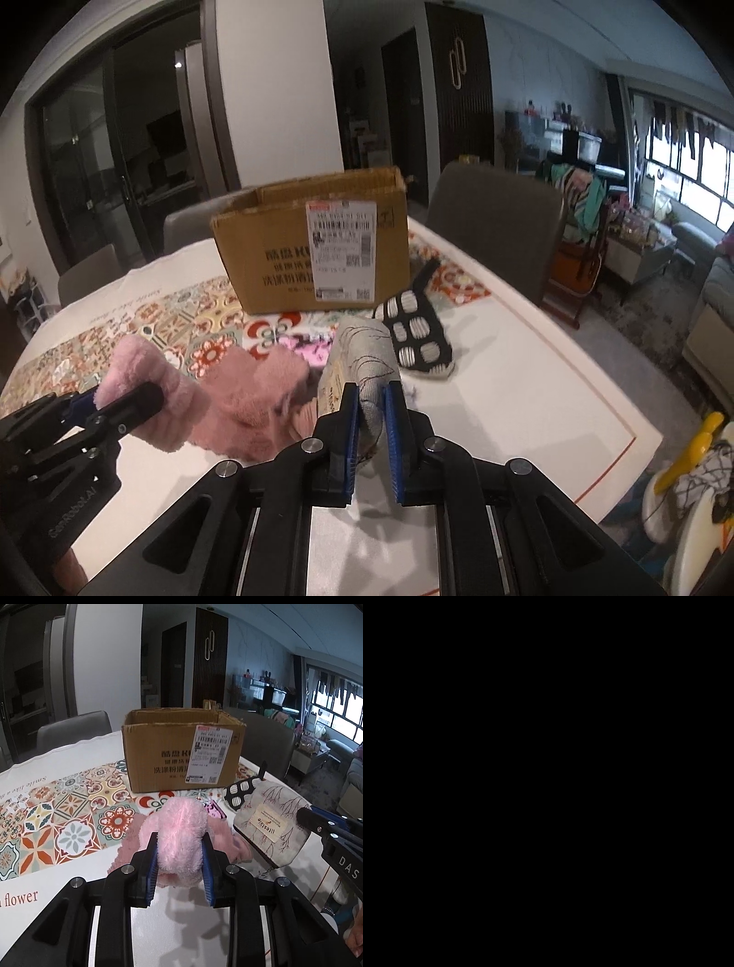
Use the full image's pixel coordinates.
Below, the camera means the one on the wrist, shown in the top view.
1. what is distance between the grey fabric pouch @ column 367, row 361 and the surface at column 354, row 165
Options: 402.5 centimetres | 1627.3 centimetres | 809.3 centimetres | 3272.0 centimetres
402.5 centimetres
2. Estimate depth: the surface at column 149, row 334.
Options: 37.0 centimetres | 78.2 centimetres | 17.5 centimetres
37.0 centimetres
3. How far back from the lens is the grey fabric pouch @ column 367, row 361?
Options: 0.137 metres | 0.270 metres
0.137 metres
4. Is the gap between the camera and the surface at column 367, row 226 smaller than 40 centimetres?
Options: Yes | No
Yes
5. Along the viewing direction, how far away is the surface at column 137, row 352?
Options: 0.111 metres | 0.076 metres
0.111 metres
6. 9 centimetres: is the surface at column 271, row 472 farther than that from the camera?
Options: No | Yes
No
